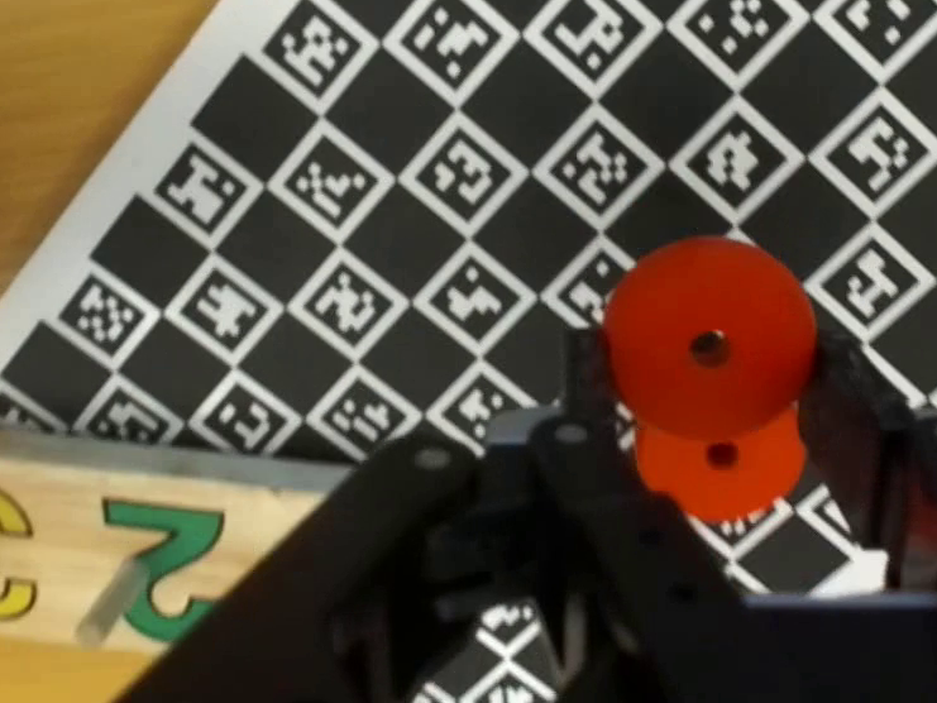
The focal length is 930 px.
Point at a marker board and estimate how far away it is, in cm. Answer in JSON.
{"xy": [664, 99], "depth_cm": 18.7}
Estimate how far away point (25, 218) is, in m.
0.209
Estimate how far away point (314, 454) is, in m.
0.219
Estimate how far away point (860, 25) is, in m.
0.180
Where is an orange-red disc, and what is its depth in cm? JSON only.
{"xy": [702, 301], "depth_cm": 16.2}
